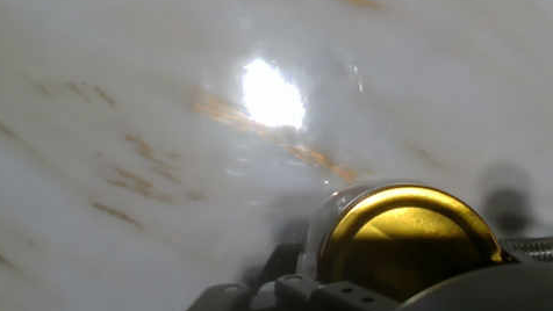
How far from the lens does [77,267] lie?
292 millimetres

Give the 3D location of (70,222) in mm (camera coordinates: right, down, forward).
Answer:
(-109, 35, 292)

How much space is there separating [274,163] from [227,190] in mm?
30

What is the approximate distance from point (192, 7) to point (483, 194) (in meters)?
0.192

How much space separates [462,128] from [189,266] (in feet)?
0.553

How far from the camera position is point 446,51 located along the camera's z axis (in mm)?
288

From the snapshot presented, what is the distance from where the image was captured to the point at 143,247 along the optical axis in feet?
0.955

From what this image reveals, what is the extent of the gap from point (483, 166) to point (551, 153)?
0.129 feet

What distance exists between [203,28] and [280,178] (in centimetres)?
9.2

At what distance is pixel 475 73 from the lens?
0.287 metres

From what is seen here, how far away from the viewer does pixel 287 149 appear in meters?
0.290

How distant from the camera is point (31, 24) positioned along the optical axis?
0.293 m

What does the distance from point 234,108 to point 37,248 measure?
12.7 centimetres

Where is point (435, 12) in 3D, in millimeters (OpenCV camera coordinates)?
(89, -81, 288)

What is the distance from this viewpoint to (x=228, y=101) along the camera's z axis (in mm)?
290

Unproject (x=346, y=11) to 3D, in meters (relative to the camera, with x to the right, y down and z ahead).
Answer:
(0.039, -0.081, 0.289)

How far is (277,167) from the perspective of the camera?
29.0 centimetres

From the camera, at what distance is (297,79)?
28.9 cm
